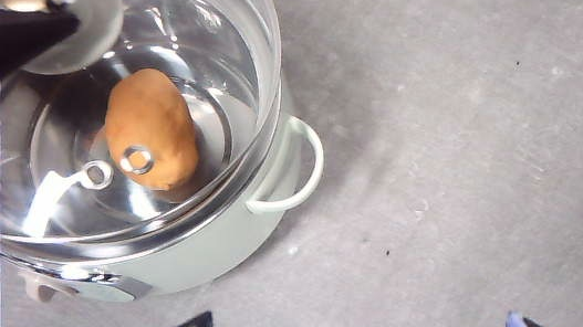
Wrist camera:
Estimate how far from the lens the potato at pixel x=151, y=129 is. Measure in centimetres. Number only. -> 36.0
